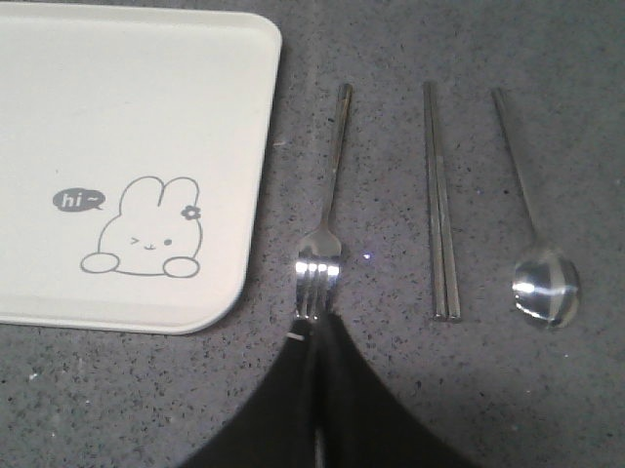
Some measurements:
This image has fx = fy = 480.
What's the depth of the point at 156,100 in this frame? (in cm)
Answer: 34.5
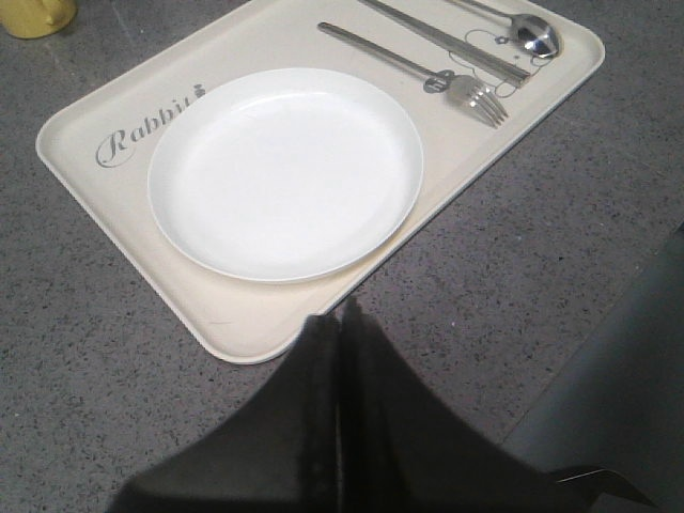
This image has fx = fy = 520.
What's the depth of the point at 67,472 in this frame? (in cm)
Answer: 27.2
